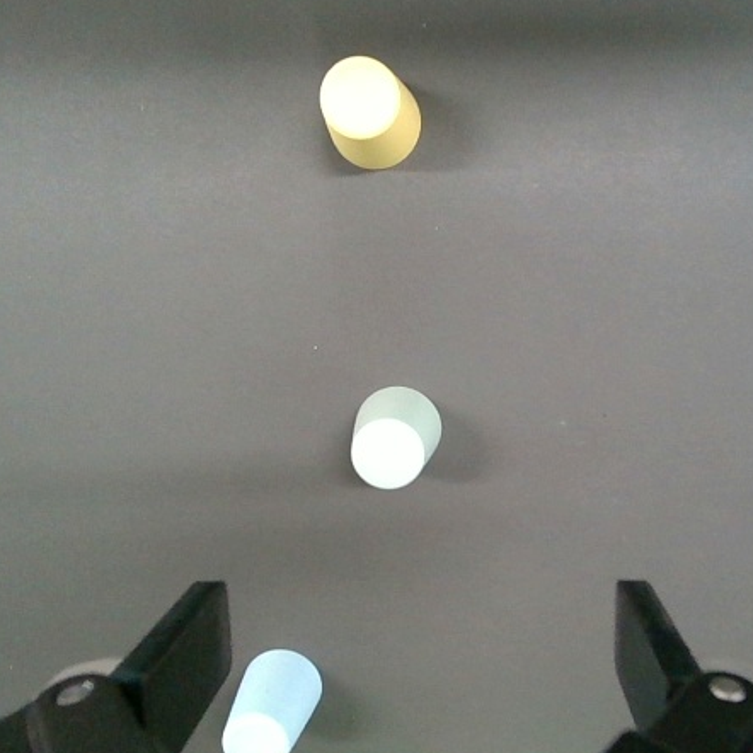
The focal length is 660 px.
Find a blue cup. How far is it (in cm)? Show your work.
Pixel: (273, 711)
Edges: (236, 695), (303, 729)
Span in pixels = sqrt((303 - 236)^2 + (729 - 695)^2) = 75 px
Actual span: about 6.5 cm
Distance from the camera = focal length * actual span / span in pixels = 660 * 6.5 / 75 = 57.2 cm
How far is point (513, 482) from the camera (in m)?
0.595
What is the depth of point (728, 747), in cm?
9.1
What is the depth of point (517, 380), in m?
0.580
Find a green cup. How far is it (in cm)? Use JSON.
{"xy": [394, 440], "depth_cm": 50.5}
